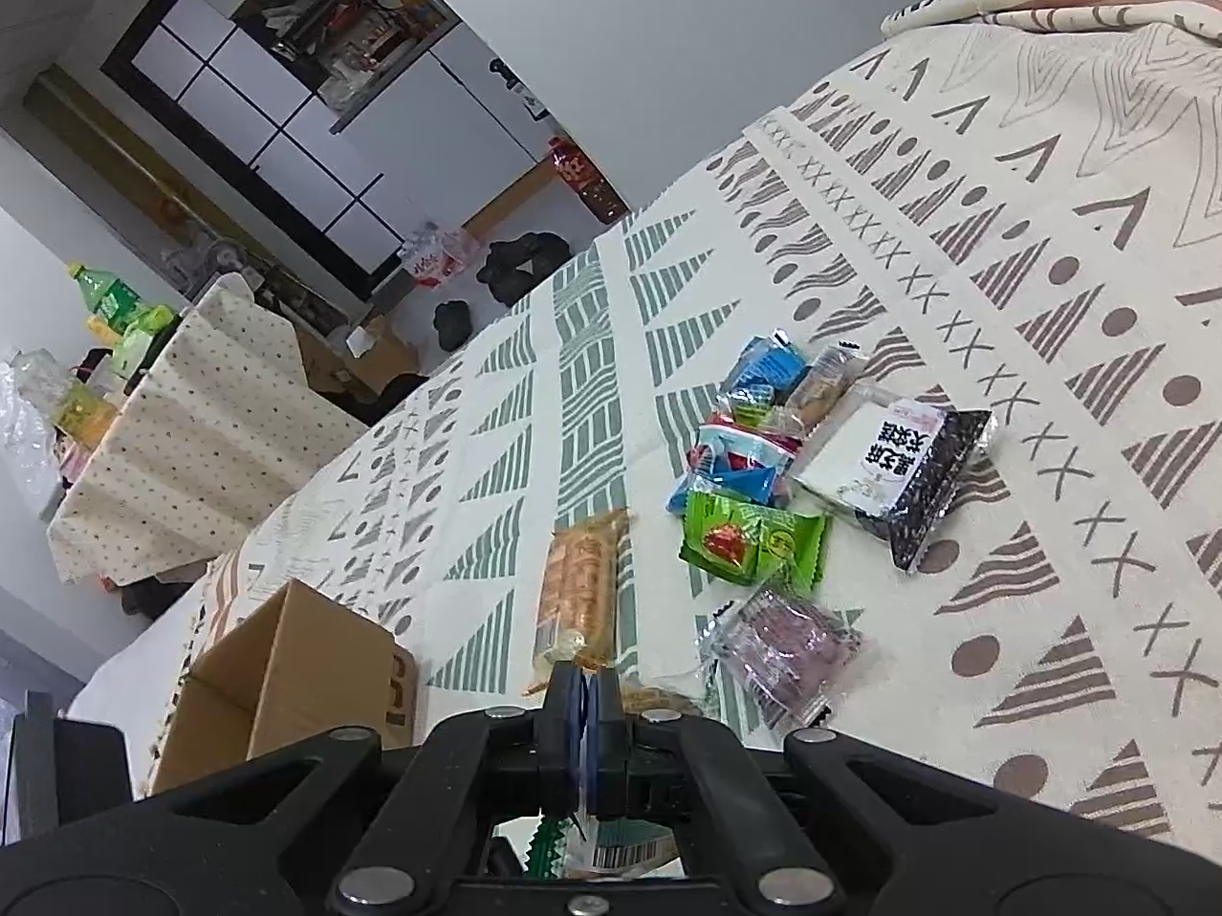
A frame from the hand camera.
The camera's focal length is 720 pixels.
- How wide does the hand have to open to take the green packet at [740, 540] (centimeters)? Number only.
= 3.2
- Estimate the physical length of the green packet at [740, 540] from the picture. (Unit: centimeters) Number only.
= 5.8
